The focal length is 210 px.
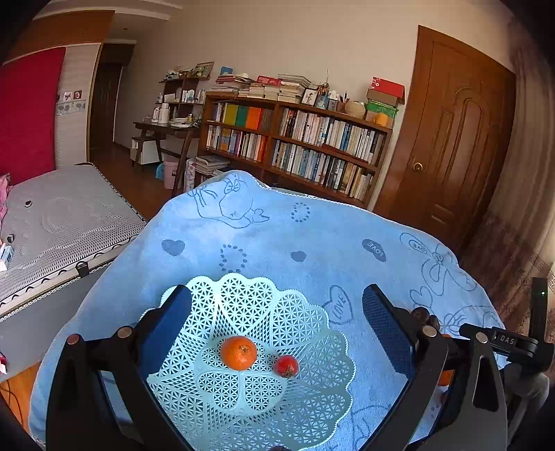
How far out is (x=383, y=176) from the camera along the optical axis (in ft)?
4.53

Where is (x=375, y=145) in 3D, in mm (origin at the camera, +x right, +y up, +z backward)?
(646, 522, -1193)

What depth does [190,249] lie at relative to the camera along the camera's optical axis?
0.29 m

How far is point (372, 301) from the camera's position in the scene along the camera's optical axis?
99 millimetres

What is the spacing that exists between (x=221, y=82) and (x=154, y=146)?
1.60 meters

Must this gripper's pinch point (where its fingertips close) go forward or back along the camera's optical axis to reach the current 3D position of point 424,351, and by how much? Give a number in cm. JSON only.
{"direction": "back", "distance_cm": 7.6}

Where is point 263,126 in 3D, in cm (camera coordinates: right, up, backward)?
(-9.5, 81.5, -159.4)

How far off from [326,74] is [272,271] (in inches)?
62.20

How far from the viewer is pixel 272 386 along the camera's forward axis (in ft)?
0.61

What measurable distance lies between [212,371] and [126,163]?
11.958 feet

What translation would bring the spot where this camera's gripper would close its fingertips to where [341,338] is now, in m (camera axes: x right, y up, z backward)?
(0.073, -0.088, -0.076)

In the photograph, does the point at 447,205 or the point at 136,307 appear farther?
the point at 447,205

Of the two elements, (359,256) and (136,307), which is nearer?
(136,307)

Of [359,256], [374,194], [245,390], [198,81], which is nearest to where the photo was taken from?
[245,390]

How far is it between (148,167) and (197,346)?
330.0 cm

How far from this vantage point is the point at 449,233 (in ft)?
3.92

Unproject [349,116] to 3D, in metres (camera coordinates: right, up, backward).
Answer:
(0.468, 0.699, -1.166)

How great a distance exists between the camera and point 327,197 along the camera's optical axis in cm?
147.5

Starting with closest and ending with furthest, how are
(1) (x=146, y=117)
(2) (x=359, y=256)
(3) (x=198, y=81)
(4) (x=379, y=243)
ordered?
(2) (x=359, y=256)
(4) (x=379, y=243)
(3) (x=198, y=81)
(1) (x=146, y=117)

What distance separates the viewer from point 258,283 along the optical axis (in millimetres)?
261

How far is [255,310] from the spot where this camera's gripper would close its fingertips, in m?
0.15

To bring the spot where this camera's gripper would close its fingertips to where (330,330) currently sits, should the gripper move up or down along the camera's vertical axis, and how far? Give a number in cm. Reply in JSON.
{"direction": "down", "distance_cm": 8.4}

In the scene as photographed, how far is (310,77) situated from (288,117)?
392mm

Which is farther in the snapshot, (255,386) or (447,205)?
(447,205)

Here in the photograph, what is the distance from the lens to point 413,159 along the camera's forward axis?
48.02 inches

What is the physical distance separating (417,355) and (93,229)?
1.19 m

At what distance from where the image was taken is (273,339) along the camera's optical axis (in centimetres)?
24.0
